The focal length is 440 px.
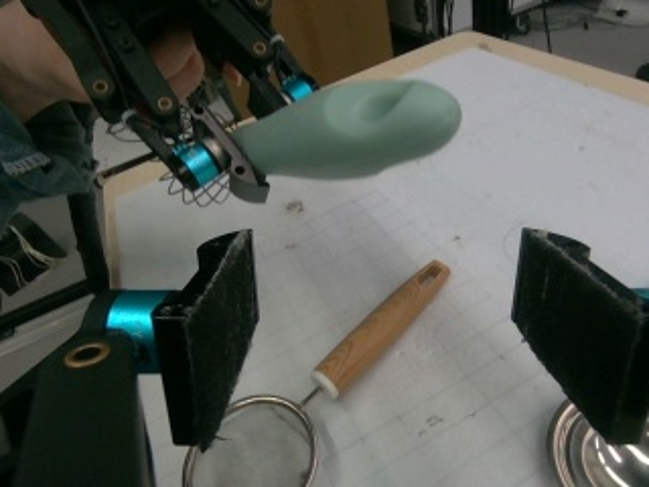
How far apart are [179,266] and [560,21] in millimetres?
2526

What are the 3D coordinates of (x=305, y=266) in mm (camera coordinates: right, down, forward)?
(-15, 19, 355)

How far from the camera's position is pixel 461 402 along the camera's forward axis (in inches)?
9.53

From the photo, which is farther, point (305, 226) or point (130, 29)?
point (305, 226)

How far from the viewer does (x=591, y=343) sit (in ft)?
0.252

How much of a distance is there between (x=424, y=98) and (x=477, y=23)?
1455 mm

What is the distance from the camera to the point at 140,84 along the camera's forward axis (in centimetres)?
16.4

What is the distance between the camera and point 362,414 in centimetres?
25.2

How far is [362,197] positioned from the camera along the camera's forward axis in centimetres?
40.3

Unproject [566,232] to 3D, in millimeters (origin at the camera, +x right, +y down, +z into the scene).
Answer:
(177, -8, 313)

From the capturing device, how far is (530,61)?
0.544 metres

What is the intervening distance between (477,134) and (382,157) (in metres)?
0.373

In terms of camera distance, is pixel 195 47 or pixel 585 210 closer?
pixel 195 47

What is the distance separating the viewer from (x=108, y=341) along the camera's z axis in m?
0.067

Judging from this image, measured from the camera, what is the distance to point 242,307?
0.095 metres

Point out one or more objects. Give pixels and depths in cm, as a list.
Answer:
- wooden-handled strainer [374,339]: 26.2 cm

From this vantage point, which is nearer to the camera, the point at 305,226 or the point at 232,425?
the point at 232,425

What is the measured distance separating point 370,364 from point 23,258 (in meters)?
1.680
